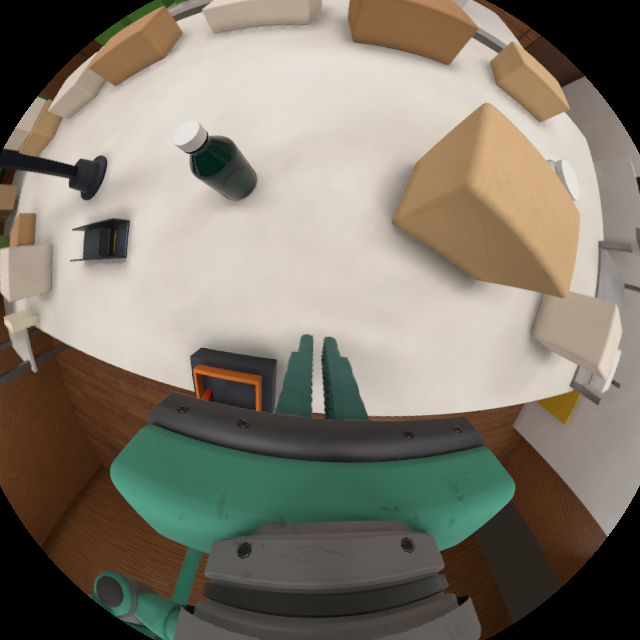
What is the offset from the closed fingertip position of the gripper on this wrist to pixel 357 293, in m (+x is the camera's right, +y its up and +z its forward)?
(0.055, 0.063, 0.091)

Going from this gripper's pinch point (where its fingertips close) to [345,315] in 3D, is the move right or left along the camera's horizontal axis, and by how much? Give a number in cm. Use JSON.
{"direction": "right", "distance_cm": 3.8}

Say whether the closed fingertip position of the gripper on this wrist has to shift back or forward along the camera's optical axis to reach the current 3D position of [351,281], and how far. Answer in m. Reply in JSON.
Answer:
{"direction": "forward", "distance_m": 0.087}

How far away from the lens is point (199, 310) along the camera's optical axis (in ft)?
0.984

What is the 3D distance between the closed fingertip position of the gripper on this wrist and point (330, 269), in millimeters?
127

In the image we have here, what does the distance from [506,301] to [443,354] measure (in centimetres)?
17.2

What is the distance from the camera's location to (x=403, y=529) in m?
0.031

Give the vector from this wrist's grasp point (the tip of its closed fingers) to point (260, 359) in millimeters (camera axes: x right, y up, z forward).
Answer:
(-86, -32, 104)

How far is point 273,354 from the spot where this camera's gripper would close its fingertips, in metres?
0.133

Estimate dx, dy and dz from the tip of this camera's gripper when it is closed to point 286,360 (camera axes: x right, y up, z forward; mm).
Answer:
(-48, -35, 115)

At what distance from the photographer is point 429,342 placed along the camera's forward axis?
12.53 inches

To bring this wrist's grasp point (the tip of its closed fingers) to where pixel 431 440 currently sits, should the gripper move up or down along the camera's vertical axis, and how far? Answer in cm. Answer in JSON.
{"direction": "down", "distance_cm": 1.8}

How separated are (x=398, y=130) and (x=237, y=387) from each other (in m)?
0.467

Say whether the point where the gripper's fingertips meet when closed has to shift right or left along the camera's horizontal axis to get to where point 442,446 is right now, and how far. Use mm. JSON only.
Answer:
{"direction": "right", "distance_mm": 46}

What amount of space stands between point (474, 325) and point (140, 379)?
1978mm

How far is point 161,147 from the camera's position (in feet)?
0.733

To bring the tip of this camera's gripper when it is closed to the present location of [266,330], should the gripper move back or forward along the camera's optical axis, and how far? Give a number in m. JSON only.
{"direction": "forward", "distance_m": 0.103}

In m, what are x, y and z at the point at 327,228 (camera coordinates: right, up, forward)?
(0.010, 0.123, 0.275)

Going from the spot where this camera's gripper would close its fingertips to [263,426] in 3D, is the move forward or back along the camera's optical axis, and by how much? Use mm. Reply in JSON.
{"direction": "back", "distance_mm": 141}

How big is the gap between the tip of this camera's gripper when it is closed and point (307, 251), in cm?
14.1
